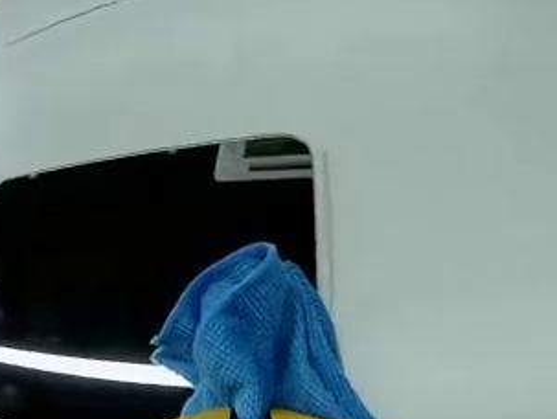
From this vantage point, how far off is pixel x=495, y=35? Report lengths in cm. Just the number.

26.6

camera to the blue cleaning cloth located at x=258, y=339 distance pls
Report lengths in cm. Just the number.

11.4

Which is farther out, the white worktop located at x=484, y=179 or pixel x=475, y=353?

white worktop located at x=484, y=179

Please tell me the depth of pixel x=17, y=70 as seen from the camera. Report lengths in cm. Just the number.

37.6

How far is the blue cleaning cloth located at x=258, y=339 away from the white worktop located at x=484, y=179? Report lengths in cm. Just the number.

14.5

